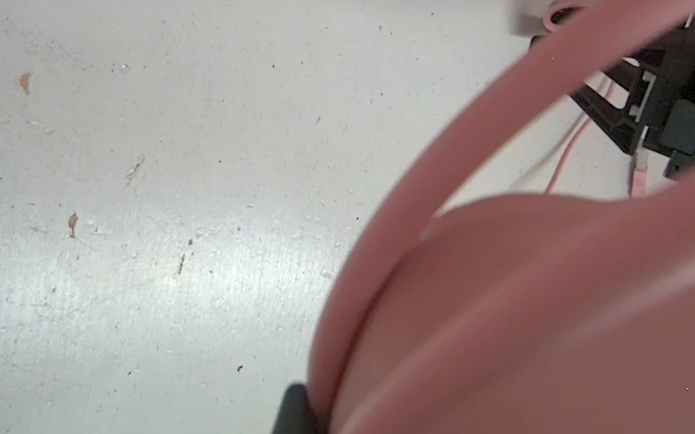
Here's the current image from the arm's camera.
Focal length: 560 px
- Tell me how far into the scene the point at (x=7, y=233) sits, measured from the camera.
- 0.240 meters
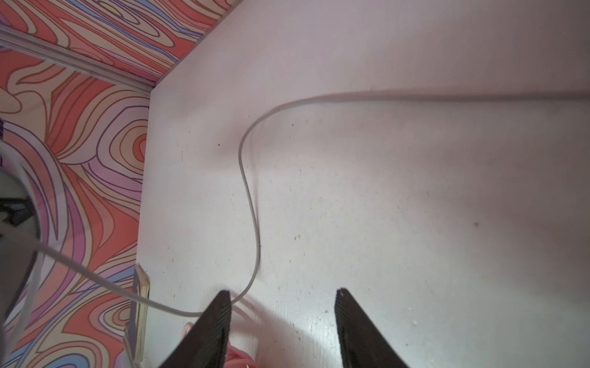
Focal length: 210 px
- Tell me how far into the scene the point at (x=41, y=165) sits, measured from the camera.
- 0.538 meters
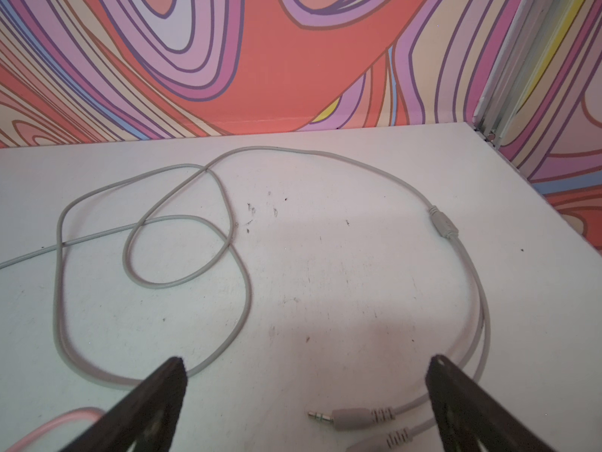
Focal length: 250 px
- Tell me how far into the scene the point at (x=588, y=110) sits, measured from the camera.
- 0.270 meters
